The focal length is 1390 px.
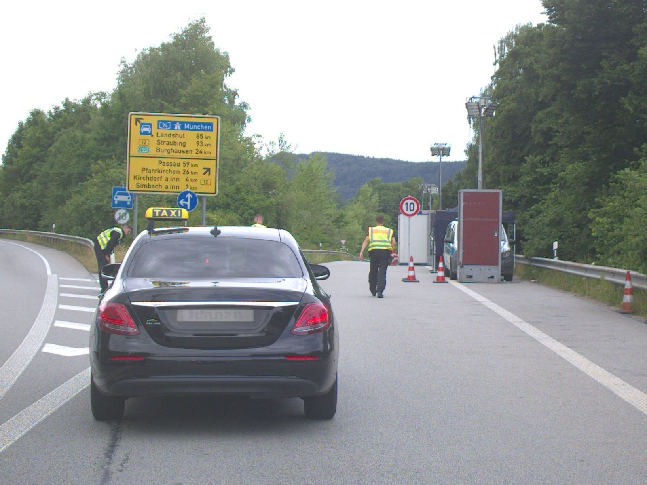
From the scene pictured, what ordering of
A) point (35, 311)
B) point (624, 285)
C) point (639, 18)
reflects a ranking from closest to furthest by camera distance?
point (35, 311) < point (624, 285) < point (639, 18)

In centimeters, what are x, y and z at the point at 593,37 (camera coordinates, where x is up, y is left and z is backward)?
(596, -791, -4057)

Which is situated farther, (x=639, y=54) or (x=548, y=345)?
(x=639, y=54)

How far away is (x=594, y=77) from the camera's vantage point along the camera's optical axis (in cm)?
4144

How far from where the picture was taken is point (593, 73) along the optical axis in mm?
41736

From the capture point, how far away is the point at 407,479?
819 centimetres

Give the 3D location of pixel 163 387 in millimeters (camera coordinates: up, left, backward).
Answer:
(-964, 1075, -9285)

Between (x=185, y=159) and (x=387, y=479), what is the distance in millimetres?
42911

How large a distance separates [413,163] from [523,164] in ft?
64.0

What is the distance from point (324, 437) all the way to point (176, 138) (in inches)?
1629

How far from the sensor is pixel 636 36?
40253 millimetres

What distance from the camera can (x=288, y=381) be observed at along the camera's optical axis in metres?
9.43

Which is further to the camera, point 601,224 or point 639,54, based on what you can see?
point 601,224

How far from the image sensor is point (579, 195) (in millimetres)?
51976

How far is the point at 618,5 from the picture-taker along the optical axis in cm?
3985

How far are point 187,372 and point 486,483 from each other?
230cm

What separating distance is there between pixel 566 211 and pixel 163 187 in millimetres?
14680

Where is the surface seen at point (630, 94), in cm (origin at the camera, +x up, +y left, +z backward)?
(422, -881, -3975)

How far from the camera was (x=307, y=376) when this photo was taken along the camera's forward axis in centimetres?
942

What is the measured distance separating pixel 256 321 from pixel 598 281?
79.8 feet

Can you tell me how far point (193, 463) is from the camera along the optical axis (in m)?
8.77

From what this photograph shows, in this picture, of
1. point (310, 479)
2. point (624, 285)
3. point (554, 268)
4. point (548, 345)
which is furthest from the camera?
point (554, 268)
